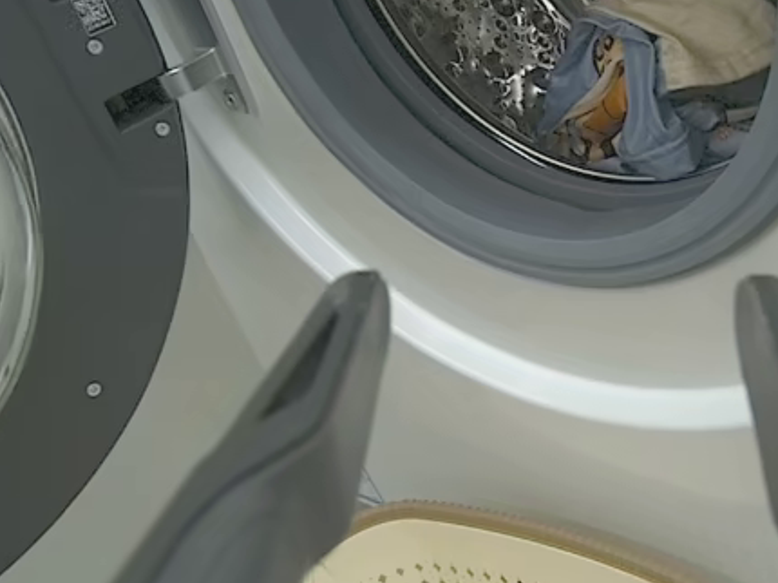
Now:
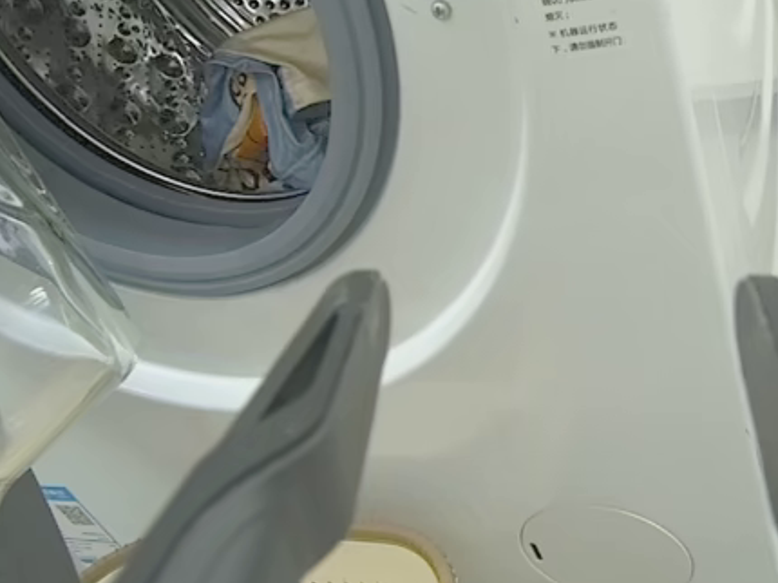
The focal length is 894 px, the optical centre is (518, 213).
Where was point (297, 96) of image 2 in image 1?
[673, 75]
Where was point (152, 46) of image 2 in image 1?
out of view
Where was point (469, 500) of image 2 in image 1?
[772, 568]
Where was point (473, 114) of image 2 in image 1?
out of view
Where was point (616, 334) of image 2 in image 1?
out of view
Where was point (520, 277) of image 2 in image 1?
out of view
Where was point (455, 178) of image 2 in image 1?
out of view
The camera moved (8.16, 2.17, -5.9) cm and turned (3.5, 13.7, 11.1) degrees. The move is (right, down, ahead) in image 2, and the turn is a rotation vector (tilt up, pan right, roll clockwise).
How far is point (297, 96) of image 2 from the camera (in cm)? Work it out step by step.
Match in image 1: (673, 75)
Lens distortion: small
With the camera's turn undone = (673, 75) rotated by (-3.5, -13.7, -11.1) degrees = (435, 125)
Parallax in x = 435 - 297 = 138 px
Pixels from centre = 435 - 518 = -83 px
Depth = (focal length * move right - pixels from centre * move ahead) / parallax = (894 * 8.16 - (-83) * (-5.9)) / 138 = (7295.04 - 489.7) / 138 = 6805.34 / 138 = 49.3 cm
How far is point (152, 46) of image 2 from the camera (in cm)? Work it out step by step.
Match in image 1: out of view, so can't triangulate
Estimated depth: about 71.2 cm
